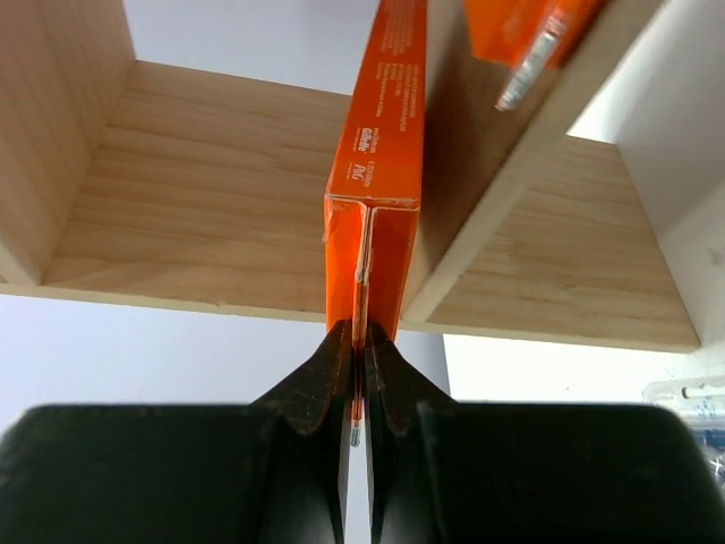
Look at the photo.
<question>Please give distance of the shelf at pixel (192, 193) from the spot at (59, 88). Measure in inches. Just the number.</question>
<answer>3.4</answer>
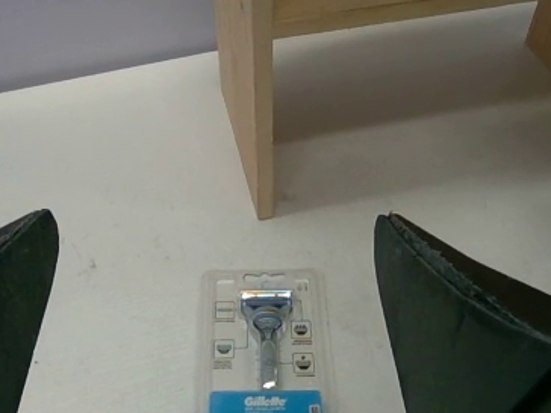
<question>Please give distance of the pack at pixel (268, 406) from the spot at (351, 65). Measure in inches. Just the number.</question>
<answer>16.9</answer>
